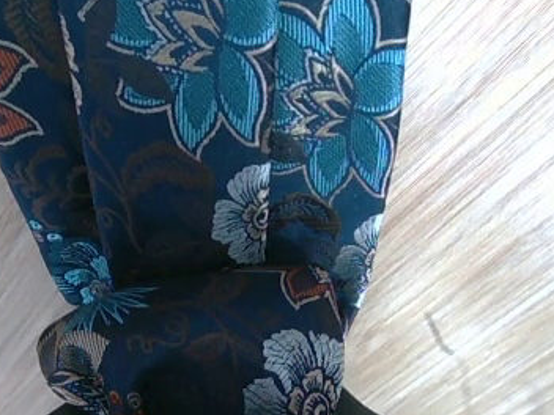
[INFO] the navy floral fabric necktie left-right offset (millimetres; use signs: + is left): 4
[INFO] the navy floral fabric necktie distance along gripper axis (millimetres): 10
